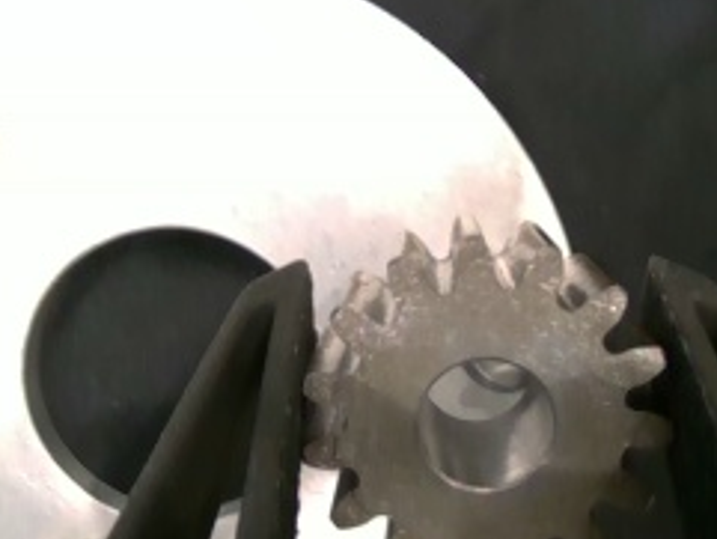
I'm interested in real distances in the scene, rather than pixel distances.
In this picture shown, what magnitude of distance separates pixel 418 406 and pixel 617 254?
75 millimetres

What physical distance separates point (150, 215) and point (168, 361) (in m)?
0.026

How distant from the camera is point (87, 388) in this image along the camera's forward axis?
0.170 meters

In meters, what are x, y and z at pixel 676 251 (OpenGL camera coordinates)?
(0.055, 0.003, -0.164)

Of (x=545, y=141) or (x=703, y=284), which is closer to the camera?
(x=703, y=284)

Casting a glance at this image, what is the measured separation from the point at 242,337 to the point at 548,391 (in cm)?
3.3

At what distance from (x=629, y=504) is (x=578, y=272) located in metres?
0.026

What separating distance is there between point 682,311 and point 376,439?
1.43 inches

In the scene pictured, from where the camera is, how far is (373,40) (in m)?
0.158

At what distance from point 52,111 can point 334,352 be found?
0.262ft

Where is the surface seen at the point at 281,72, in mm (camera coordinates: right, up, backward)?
(-12, 31, -159)

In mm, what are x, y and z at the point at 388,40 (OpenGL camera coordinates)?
(5, 36, -158)

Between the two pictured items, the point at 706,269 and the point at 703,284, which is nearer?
the point at 703,284

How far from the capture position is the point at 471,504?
104 millimetres

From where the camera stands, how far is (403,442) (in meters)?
0.104

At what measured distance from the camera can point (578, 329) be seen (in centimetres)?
10.2

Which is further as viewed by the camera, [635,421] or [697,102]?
[697,102]

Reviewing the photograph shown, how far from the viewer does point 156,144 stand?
16.1 cm

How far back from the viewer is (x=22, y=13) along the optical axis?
0.160 metres

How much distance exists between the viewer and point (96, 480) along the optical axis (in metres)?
0.171

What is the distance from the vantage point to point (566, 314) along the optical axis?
0.333 feet
